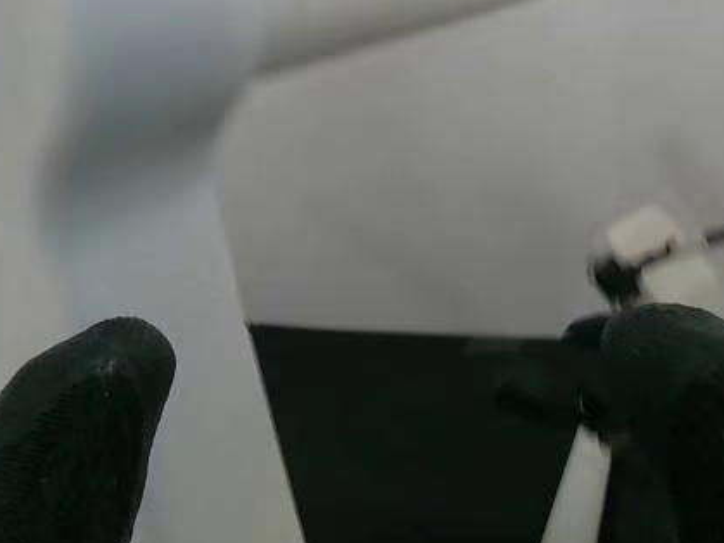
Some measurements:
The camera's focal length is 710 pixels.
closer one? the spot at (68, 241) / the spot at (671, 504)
spot at (671, 504)
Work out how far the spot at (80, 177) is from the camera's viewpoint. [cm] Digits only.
11.0
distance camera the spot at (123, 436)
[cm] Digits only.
8.0
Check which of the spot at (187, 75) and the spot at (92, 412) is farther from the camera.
spot at (187, 75)
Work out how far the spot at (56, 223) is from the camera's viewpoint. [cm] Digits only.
11.2
